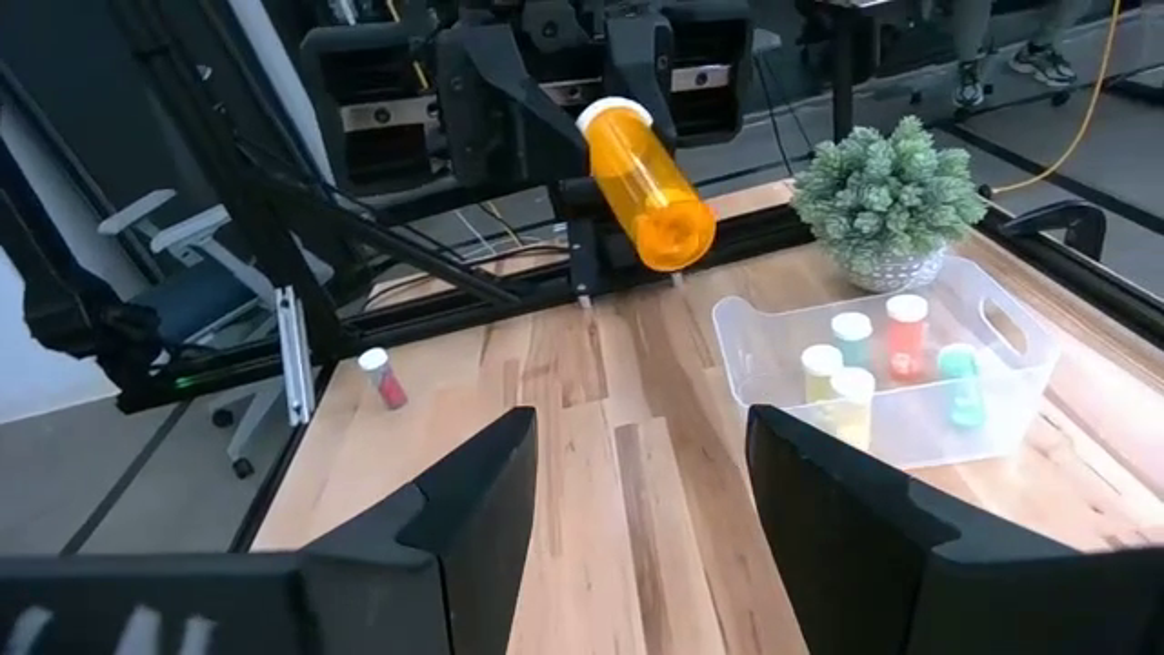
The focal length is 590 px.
Prompt: Using a camera frame where z increases straight out from the lens, is the z value of the wider white cap at (373, 357) larger than that of the white round cap at (608, 102)?
Response: yes

Prompt: If a tool must reach the white round cap at (608, 102) from the side facing the wider white cap at (373, 357), is that left or right, from the camera's view?
Response: left

Prompt: If something is placed just left of the white round cap at (608, 102) in the picture, is it on the side of the white round cap at (608, 102) that faces the wider white cap at (373, 357)?
Response: yes

Prompt: If the orange bottle at (664, 217) were picked up and set down right beside the wider white cap at (373, 357), would it have moved mostly away from the camera or toward the camera?
Response: away from the camera

